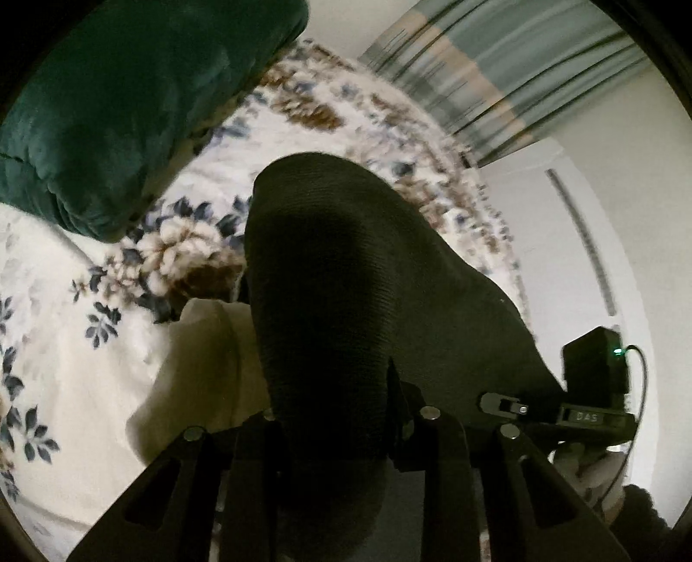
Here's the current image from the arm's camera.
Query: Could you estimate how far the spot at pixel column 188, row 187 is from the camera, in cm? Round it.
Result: 25 cm
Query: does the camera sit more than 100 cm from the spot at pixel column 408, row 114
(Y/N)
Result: N
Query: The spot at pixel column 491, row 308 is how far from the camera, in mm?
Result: 222 mm
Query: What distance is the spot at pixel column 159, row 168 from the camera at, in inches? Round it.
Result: 8 in
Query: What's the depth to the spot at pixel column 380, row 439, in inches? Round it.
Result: 3 in
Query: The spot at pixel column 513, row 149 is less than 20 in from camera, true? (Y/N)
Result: N
